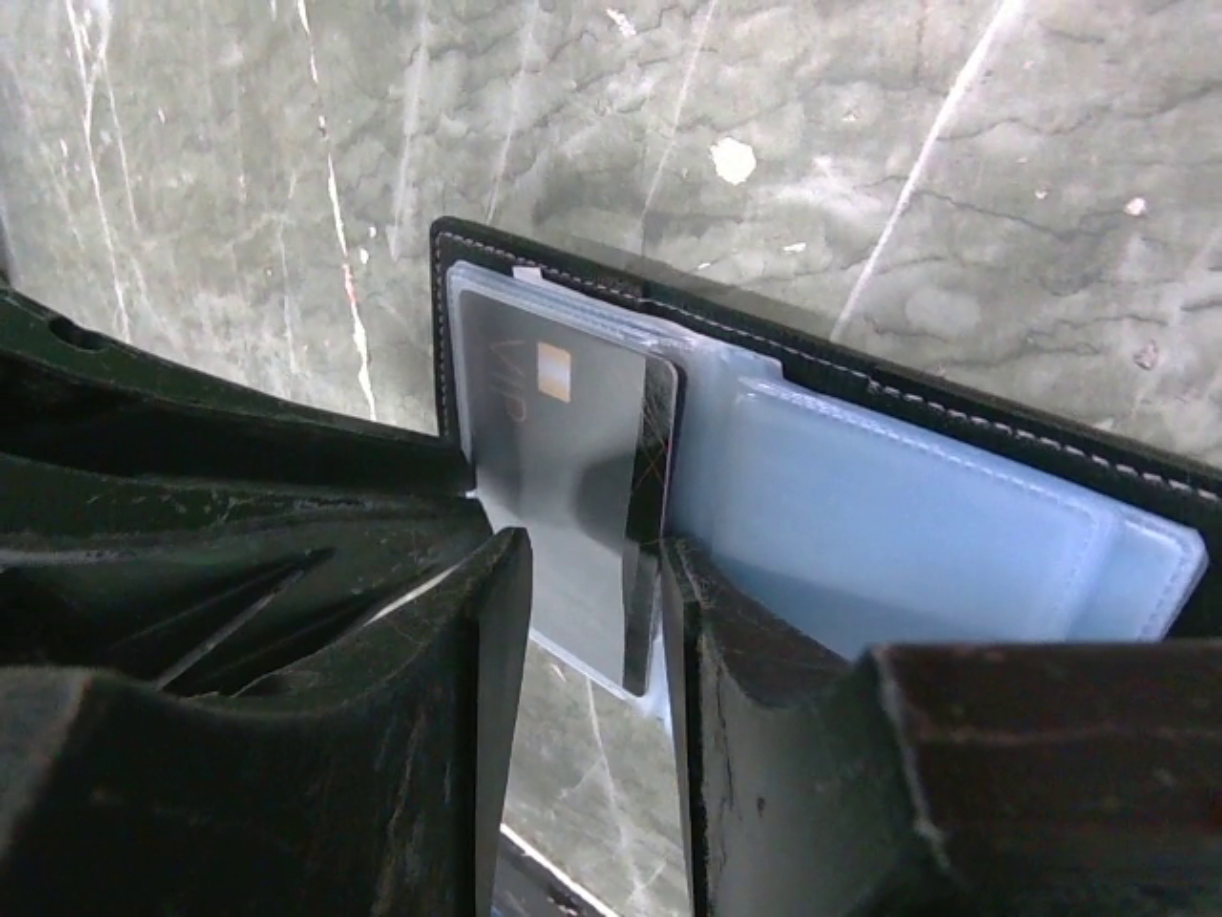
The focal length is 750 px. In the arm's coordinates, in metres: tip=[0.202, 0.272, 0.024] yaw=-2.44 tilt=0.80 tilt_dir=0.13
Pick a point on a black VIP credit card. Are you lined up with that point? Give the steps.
Black VIP credit card: at (566, 411)
Where the gripper would land, going straight down: (629, 525)
Offset right in the image ≈ -0.016 m
Offset up in the image ≈ 0.021 m
Image right, in the arm's axes = (cos(yaw), sin(yaw)) = (cos(-2.44), sin(-2.44)) = (-0.764, -0.645)
Image up, in the arm's axes = (-sin(yaw), cos(yaw)) = (0.645, -0.764)
Move = offset right × image right + offset up × image up = -0.016 × (-0.764, -0.645) + 0.021 × (0.645, -0.764) = (0.026, -0.006) m
Goal = tip + move = (0.202, 0.272) + (0.026, -0.006) = (0.228, 0.266) m
Length of the move = √(0.026² + (-0.006)²) = 0.027 m
Lined up (within 0.02 m)? 0.027 ≥ 0.02, so no
